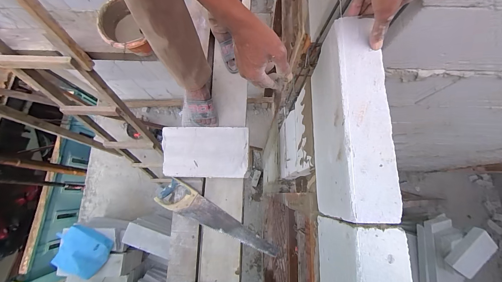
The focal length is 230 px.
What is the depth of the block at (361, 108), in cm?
45.1
